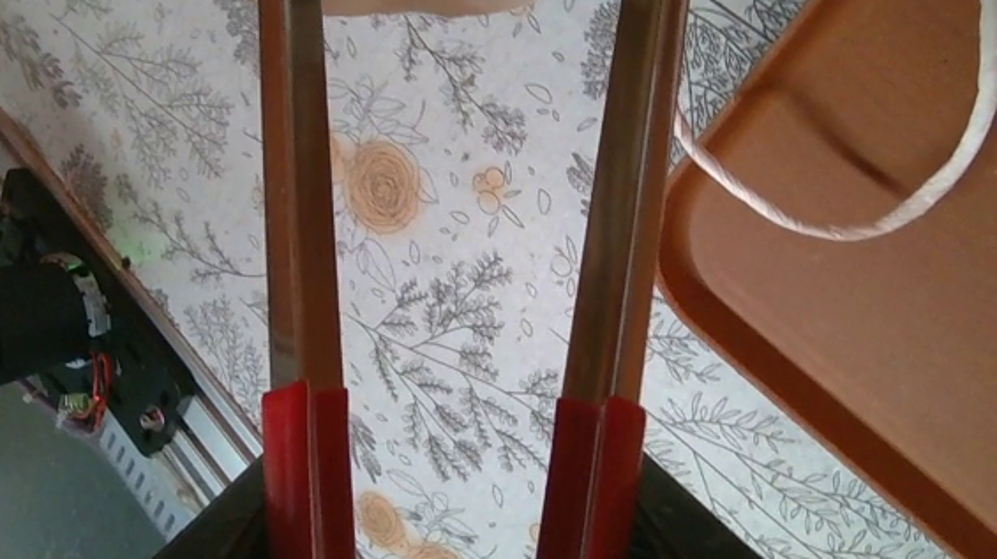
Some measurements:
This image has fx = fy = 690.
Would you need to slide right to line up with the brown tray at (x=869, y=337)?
yes
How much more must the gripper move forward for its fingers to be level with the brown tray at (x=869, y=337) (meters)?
roughly 0.090 m
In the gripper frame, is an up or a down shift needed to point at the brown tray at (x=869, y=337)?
down
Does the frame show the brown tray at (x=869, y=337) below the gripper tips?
no
